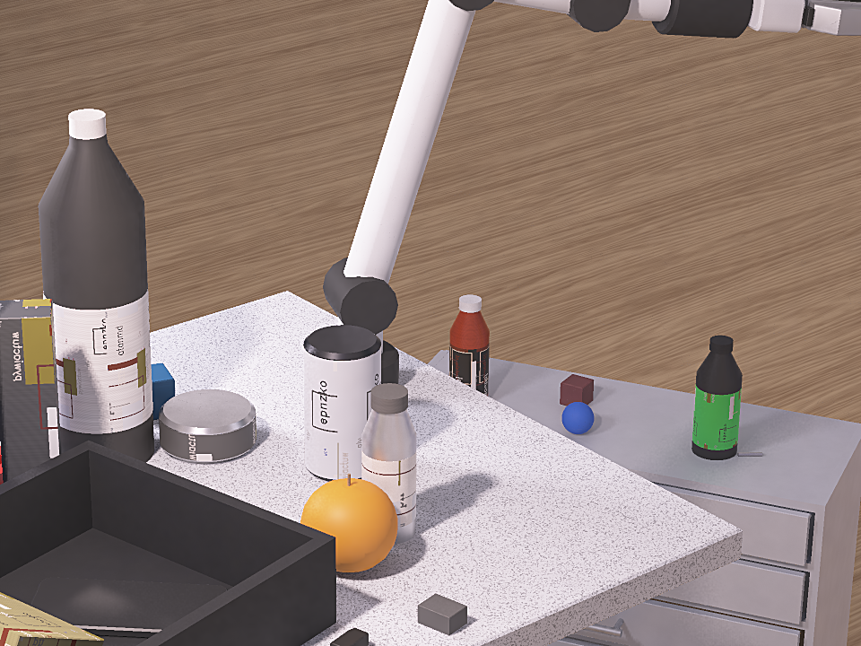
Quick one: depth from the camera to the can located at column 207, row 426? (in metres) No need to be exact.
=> 2.1
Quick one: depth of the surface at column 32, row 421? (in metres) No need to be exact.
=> 1.9
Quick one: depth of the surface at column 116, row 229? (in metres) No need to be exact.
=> 2.0
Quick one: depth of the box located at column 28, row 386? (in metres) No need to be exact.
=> 1.9
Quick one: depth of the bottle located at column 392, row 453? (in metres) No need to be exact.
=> 1.9
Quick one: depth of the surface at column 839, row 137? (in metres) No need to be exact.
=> 5.6
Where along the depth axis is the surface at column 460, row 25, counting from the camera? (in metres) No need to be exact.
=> 2.1
